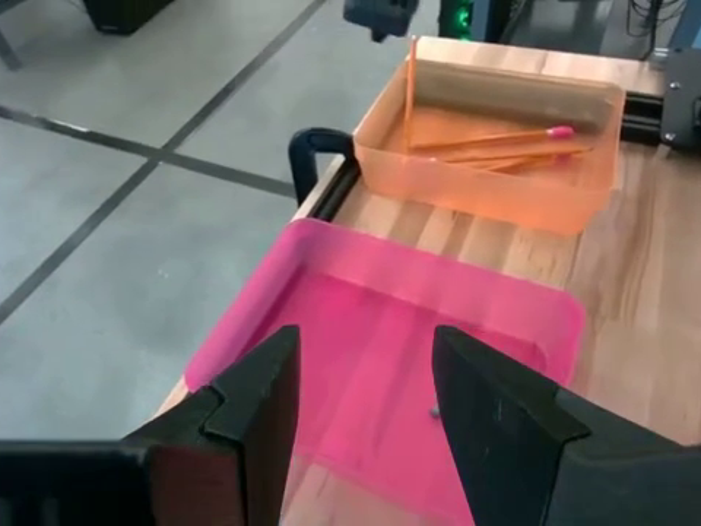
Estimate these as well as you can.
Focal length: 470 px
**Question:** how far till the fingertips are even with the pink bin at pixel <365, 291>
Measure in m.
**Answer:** 0.33m.

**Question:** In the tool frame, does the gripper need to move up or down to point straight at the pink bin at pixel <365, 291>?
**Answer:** Down.

